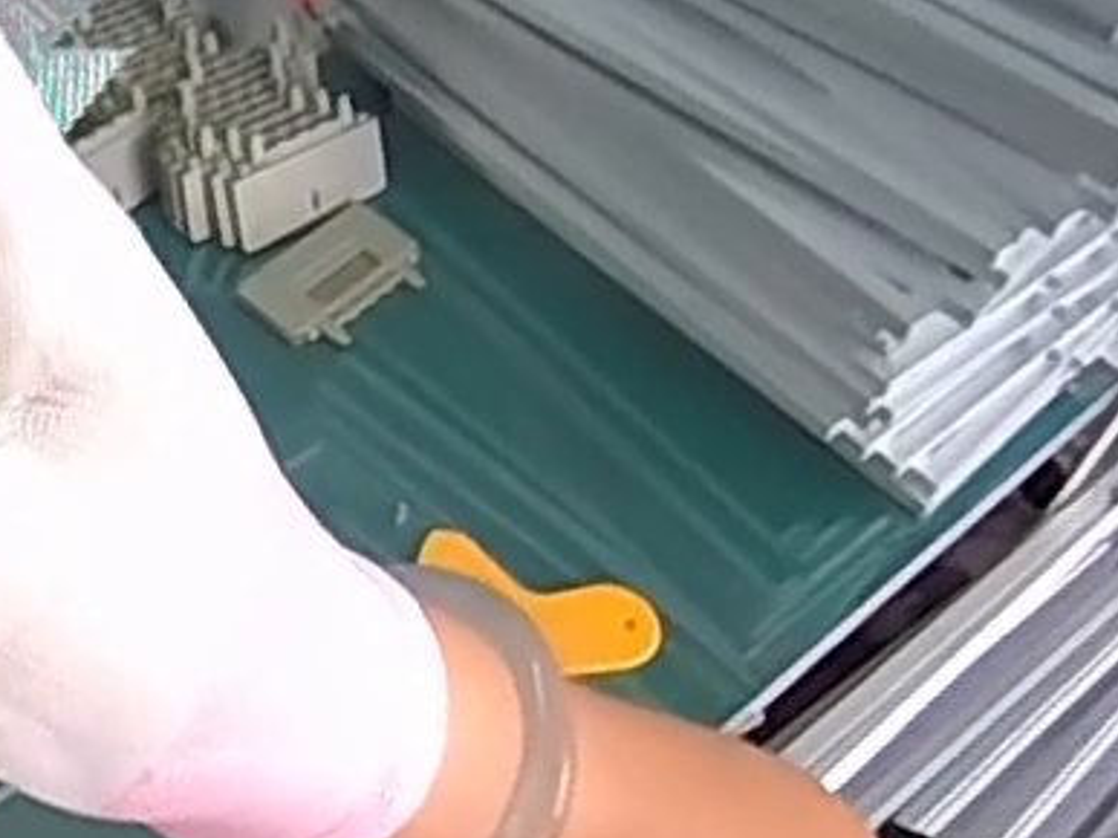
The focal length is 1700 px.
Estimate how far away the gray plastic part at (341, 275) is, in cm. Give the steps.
Opposite edges: (269, 327), (401, 227)
Actual size ~ 7.9 cm
Size in the image = sqrt((401 - 269)**2 + (327 - 227)**2) = 166 px
Depth = focal length * actual size / size in the image = 1700 * 7.9 / 166 = 80.9 cm
